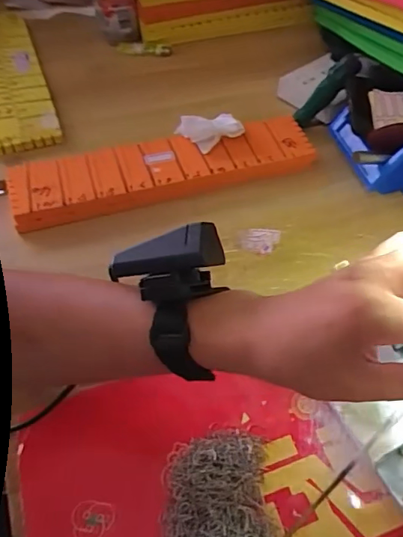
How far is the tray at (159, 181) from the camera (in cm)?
61.9
